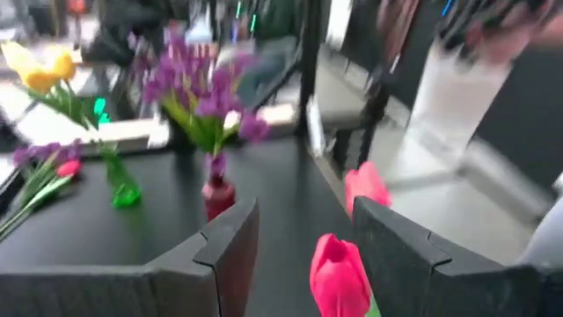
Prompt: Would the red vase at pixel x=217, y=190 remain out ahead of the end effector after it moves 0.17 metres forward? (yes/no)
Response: Yes

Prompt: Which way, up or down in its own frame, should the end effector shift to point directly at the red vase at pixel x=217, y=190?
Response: Down

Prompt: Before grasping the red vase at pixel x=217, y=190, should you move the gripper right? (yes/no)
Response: No

